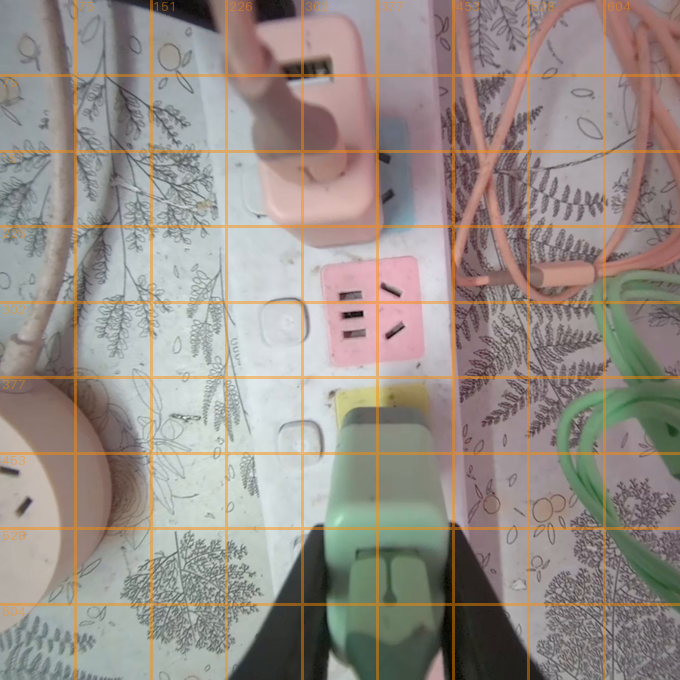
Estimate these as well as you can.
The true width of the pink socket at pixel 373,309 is 33 mm.
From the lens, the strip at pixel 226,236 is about 130 mm away.
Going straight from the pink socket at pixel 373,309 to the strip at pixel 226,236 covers 55 mm.
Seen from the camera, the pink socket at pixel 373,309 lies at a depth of 134 mm.
